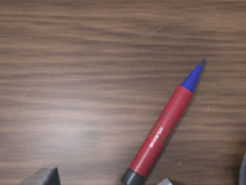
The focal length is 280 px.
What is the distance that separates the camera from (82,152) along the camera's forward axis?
0.235 meters

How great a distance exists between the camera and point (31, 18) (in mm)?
266

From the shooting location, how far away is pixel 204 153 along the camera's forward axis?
0.742ft

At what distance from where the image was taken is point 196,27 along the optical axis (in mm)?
252

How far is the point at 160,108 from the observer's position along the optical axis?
23.8cm

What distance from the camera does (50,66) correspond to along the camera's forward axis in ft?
0.834

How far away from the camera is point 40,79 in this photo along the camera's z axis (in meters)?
0.253

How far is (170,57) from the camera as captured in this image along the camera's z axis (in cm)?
24.7
